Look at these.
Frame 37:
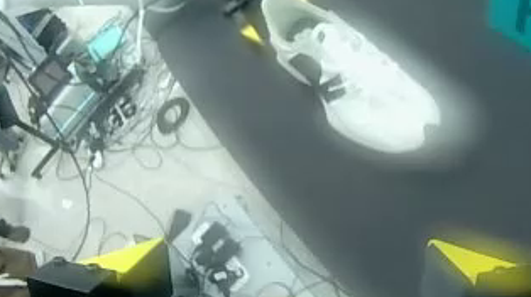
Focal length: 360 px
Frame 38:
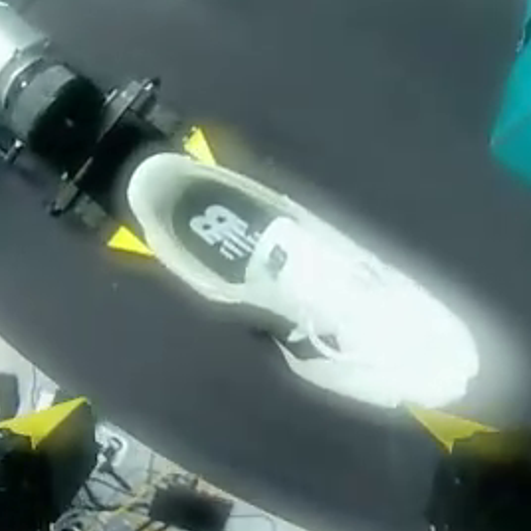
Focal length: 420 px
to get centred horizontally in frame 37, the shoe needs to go left.
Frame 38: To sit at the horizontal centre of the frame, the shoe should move left.
